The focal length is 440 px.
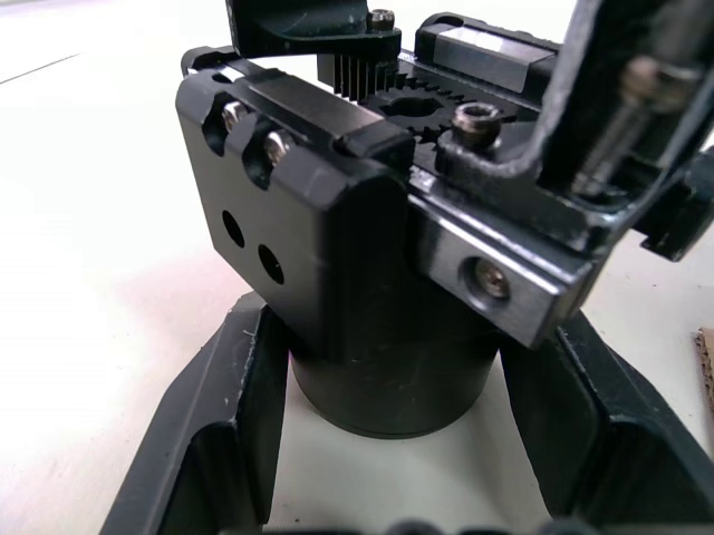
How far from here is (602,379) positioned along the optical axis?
0.060 meters

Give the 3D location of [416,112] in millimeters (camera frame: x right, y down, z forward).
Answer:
(9, -24, 69)

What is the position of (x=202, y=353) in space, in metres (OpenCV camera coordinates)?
(-0.023, 0.013, 0.066)

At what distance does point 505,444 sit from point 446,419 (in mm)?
14

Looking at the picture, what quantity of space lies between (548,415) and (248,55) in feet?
0.246

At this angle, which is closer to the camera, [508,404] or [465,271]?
[465,271]

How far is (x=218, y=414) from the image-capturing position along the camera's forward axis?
0.057m

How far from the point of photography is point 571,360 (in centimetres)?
6.4

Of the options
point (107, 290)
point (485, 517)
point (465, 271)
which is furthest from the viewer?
point (107, 290)

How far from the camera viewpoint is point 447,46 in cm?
7.3

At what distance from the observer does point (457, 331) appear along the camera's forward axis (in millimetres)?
67

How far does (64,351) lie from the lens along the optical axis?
104 millimetres

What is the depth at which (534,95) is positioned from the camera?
66 mm

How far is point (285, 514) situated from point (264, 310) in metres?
0.039

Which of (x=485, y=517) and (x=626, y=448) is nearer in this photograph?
(x=626, y=448)

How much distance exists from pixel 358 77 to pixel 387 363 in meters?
0.050

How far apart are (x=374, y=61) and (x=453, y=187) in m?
0.035

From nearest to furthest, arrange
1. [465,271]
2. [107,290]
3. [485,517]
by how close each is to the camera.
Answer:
[465,271] → [485,517] → [107,290]

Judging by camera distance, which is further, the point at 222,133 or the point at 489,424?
the point at 489,424

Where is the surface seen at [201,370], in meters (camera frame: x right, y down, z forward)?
(-0.022, 0.015, 0.063)

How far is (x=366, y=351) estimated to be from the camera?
0.211 feet

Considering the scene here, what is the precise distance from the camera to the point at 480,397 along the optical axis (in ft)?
0.320
